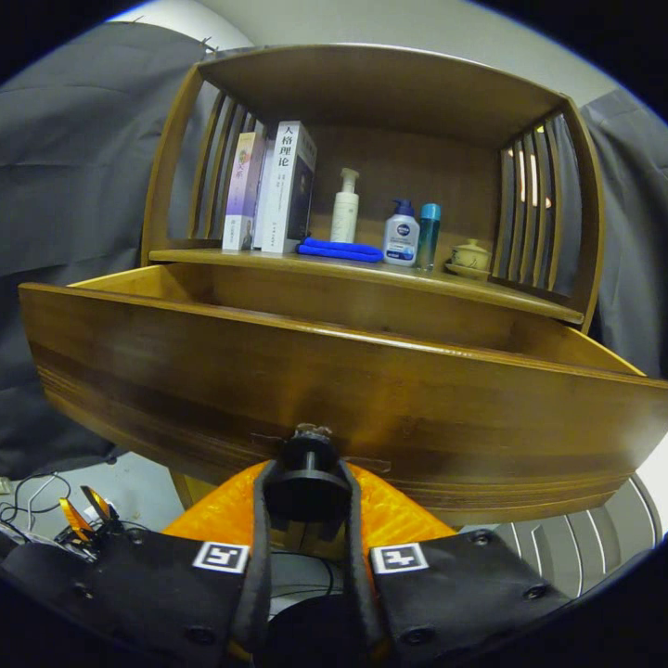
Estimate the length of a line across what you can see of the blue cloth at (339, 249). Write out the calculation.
True span ≈ 13.2 cm
Edges: (299, 245), (381, 255)
Span in pixels = √((381 − 299)² + (255 − 245)²) = 83 px
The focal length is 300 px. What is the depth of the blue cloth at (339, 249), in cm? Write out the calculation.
Distance from the camera = focal length × true span / span in pixels = 300 × 13.2 / 83 = 47.7 cm
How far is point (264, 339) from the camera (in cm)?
12.9
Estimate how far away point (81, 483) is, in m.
0.660
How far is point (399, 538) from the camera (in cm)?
7.4
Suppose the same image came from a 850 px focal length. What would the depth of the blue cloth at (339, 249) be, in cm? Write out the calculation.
Distance from the camera = focal length × true span / span in pixels = 850 × 13.2 / 83 = 135.2 cm
